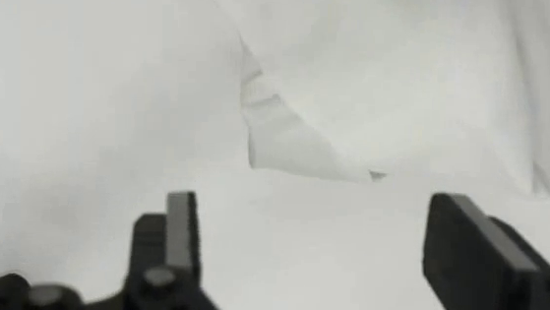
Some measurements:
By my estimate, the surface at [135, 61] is 413 mm from the camera.
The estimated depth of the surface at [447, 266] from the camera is 168 mm.
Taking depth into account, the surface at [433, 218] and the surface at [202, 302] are 77 mm apart.
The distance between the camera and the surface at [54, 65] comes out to 430 mm.
